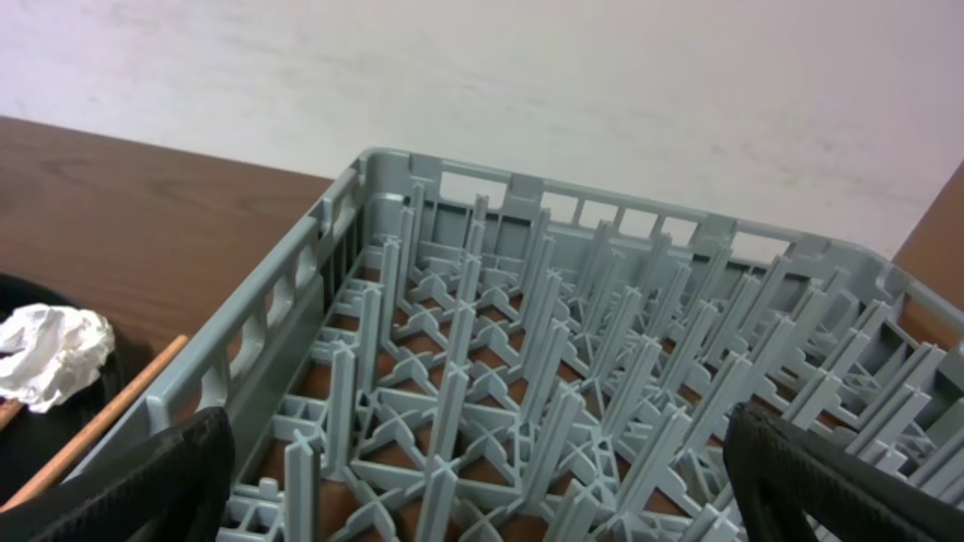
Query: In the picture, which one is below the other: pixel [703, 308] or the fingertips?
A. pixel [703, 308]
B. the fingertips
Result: B. the fingertips
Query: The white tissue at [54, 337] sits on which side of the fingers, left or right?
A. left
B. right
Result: A. left
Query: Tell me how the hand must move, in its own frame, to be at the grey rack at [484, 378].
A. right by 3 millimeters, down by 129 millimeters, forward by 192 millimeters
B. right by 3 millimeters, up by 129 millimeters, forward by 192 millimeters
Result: A. right by 3 millimeters, down by 129 millimeters, forward by 192 millimeters
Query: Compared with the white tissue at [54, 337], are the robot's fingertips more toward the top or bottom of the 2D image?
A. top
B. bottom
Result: B. bottom
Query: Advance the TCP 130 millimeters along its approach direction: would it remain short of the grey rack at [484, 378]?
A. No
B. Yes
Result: B. Yes
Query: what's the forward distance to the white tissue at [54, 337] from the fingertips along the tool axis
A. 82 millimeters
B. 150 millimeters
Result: B. 150 millimeters
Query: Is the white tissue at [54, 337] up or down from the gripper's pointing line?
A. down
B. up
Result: A. down
